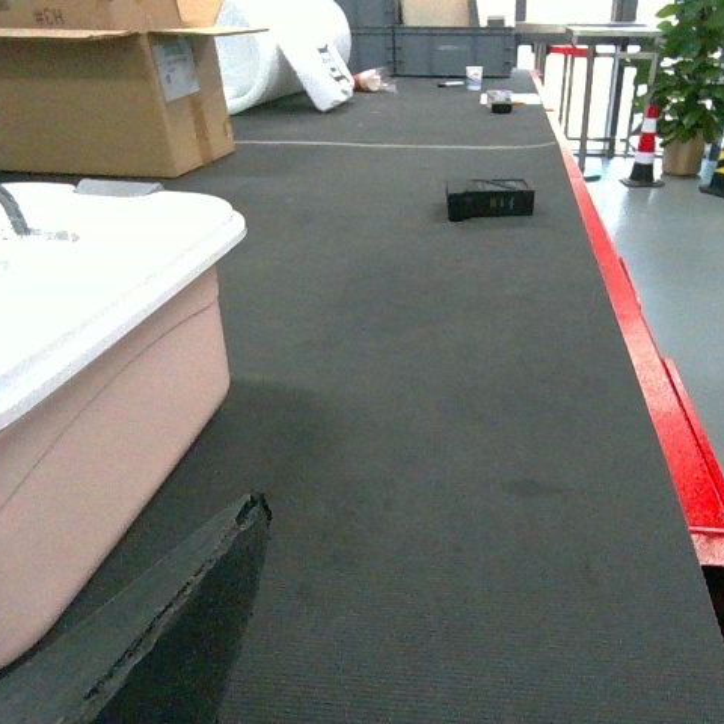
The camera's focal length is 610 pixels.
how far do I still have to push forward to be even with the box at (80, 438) The box at (80, 438) is 17.2 centimeters ahead.
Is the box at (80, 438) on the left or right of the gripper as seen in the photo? Left, as far as I can tell.
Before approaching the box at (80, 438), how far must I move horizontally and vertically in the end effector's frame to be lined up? The gripper should go 20.0 centimeters to the left and 11.2 centimeters down.
